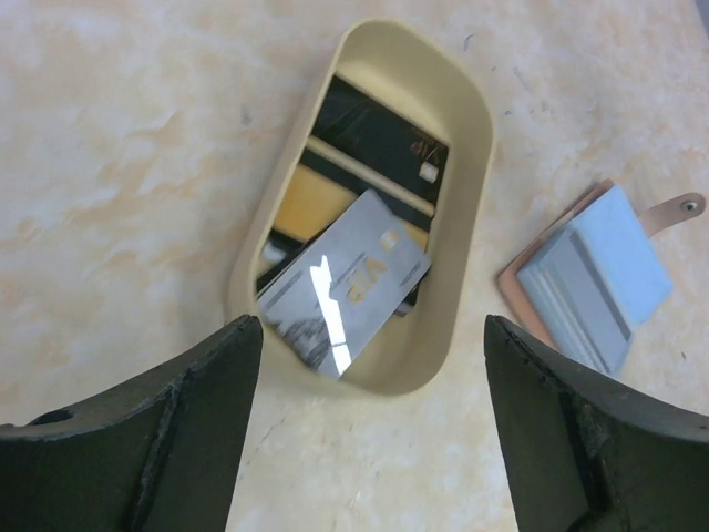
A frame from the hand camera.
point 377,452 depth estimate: 23.9 cm.
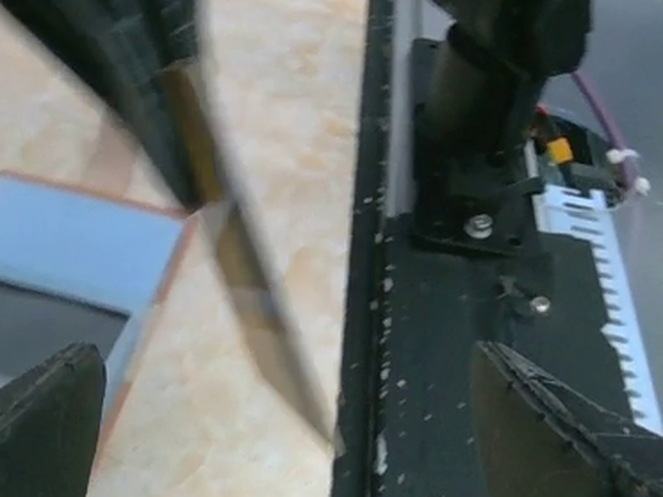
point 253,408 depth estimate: 32.0 cm.
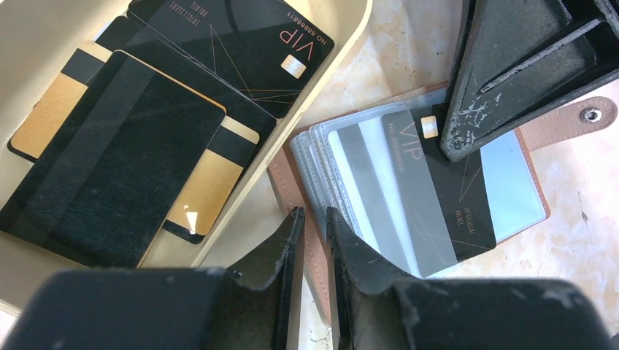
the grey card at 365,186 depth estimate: 15.3 cm.
